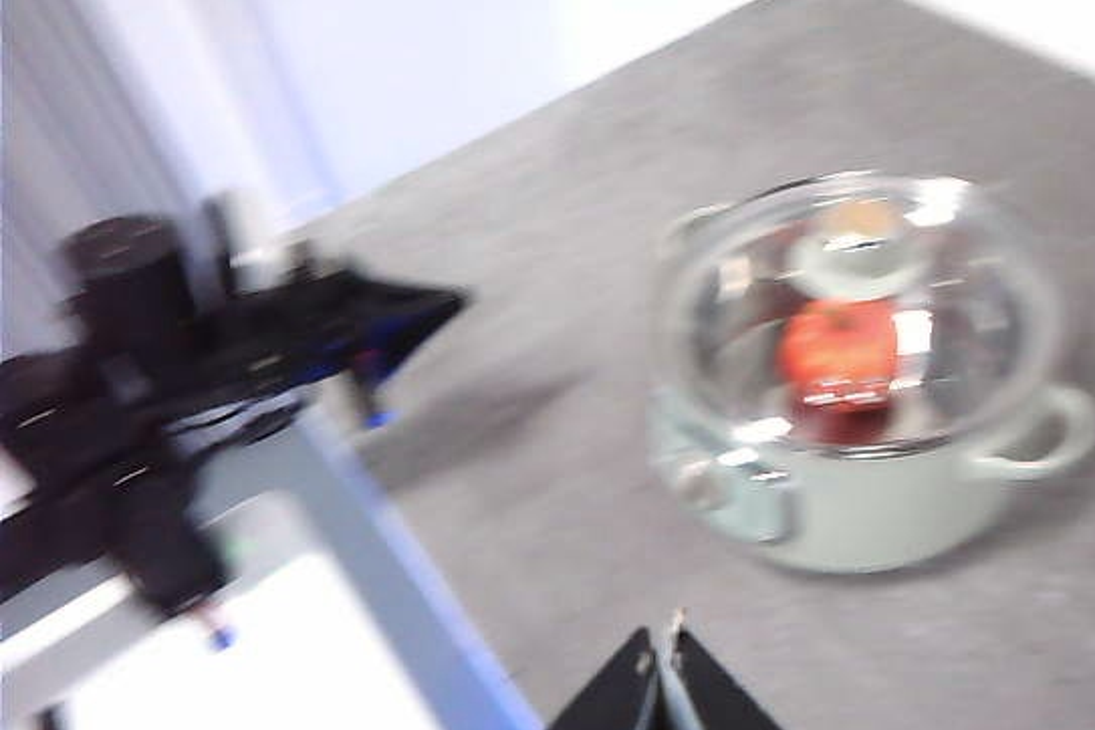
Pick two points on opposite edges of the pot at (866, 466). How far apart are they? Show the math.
Real size ≈ 26.9 cm
Opposite edges: (803, 179), (914, 566)
Size in pixels = √((914 - 803)² + (566 - 179)²) = 403 px
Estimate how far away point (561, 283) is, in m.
0.800
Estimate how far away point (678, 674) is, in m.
0.114
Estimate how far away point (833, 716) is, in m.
0.534
